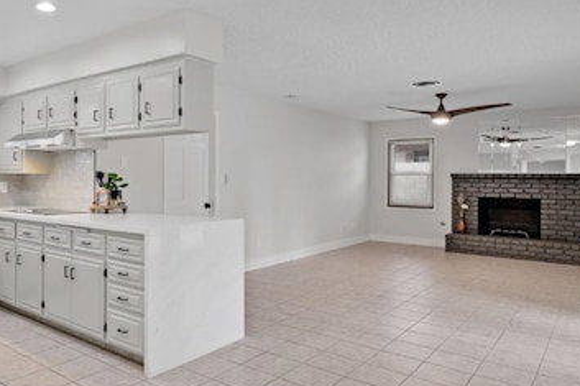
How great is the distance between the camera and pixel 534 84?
248 inches

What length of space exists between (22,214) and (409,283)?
4498mm

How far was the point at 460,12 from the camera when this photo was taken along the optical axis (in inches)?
140

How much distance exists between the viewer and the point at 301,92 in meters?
6.51

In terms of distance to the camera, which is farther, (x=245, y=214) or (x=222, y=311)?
(x=245, y=214)

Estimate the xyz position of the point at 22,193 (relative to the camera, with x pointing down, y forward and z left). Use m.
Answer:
(0.00, 5.04, 3.10)

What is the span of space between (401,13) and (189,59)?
5.08 ft

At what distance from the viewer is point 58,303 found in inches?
139

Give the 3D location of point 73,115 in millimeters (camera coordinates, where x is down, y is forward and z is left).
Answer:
(-706, 4035, 1985)

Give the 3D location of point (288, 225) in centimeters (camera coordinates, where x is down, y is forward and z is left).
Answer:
(50, 741, 8)

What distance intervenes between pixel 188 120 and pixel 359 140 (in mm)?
6568

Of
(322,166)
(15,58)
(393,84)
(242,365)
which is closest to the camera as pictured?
(242,365)

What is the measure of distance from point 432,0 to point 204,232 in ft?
7.17

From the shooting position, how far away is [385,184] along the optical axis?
32.8 feet

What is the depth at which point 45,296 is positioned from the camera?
143 inches

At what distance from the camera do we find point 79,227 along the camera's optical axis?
11.0 ft

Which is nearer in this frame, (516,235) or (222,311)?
(222,311)

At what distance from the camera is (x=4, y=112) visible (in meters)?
4.77

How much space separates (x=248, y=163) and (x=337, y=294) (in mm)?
2144

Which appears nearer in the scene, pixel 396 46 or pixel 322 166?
pixel 396 46

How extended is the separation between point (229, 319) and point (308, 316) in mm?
1113

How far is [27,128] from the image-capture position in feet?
14.8

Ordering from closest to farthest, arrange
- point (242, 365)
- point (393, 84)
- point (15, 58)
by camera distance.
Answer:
point (242, 365) < point (15, 58) < point (393, 84)
